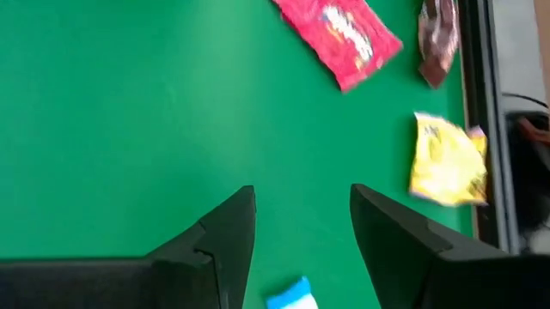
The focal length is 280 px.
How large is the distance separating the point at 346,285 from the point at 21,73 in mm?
258

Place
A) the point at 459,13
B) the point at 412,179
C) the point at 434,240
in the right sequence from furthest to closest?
1. the point at 459,13
2. the point at 412,179
3. the point at 434,240

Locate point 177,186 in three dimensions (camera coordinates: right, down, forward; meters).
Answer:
(-0.063, 0.022, 0.184)

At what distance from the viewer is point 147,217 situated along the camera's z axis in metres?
0.176

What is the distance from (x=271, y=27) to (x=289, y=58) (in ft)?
0.094

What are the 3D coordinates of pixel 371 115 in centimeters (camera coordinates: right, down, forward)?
(8.2, -3.1, 23.2)

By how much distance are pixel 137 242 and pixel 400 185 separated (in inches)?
7.94

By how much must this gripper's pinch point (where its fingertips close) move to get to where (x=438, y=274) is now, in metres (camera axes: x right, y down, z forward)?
(0.023, 0.007, -0.052)

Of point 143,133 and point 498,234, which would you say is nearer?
point 143,133

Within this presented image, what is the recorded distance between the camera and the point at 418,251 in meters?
0.063

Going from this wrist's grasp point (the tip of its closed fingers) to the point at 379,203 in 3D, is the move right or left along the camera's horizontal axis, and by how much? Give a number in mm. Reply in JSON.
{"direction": "right", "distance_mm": 22}

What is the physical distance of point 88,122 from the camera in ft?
0.571

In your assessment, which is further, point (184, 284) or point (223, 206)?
point (223, 206)

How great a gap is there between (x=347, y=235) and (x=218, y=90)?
0.476 feet

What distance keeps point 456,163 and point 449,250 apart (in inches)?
8.34

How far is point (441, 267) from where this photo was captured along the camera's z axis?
56mm

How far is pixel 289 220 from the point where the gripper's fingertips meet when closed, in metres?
0.097

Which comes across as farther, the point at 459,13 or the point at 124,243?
the point at 459,13

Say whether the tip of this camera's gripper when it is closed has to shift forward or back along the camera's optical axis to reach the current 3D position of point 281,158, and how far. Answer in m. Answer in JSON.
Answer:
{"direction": "forward", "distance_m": 0.097}

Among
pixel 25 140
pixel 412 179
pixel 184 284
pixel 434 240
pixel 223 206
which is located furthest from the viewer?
pixel 412 179

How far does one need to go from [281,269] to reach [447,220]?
154 millimetres

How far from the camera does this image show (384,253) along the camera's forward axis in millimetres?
78

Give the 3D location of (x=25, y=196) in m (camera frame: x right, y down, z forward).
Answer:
(-0.144, 0.025, 0.160)

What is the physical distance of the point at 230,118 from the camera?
0.653 ft

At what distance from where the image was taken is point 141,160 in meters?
0.180

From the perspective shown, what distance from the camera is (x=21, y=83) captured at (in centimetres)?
16.7

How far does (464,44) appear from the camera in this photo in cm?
27.1
